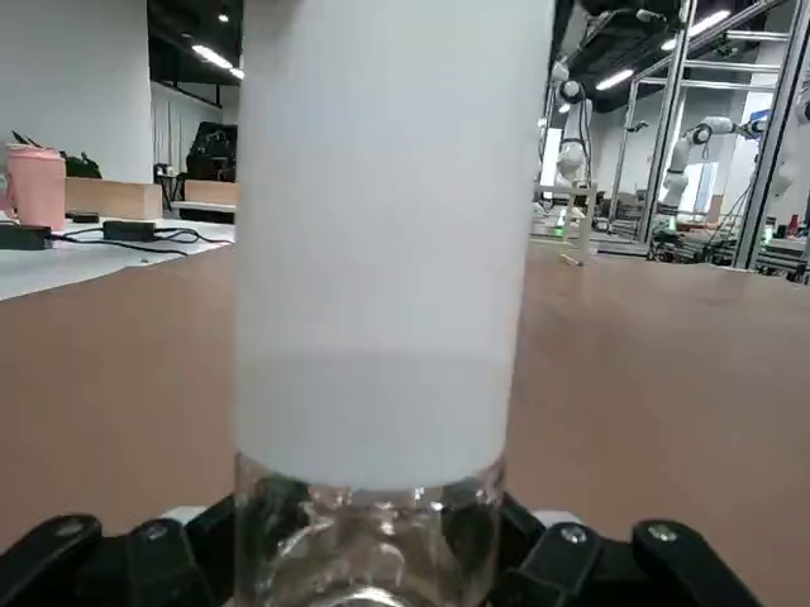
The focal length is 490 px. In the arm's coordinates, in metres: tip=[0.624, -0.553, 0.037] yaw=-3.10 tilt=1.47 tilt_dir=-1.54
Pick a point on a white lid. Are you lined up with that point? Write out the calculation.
White lid: pixel (386, 228)
Spot straight below the gripper: (373, 576)
Gap right in the picture ≈ -0.001 m
Gap up in the picture ≈ -0.063 m (measured in the arm's xy plane; from this camera angle, the point appears above the landing spot)
Picture right, in the arm's axes = (cos(yaw), sin(yaw)) = (cos(-3.10), sin(-3.10)) = (-0.999, -0.042)
Picture up, in the arm's axes = (-sin(yaw), cos(yaw)) = (0.042, -0.999)
Move = gap right · picture right + gap up · picture up = -0.001 · (-0.999, -0.042) + (-0.063) · (0.042, -0.999) = (-0.002, 0.063) m
Goal = tip + move = (0.624, -0.553) + (-0.002, 0.063) = (0.622, -0.490) m
Distance to move = √((-0.002)² + 0.063²) = 0.063 m
Lined up (within 0.02 m)? 0.063 ≥ 0.02, so no
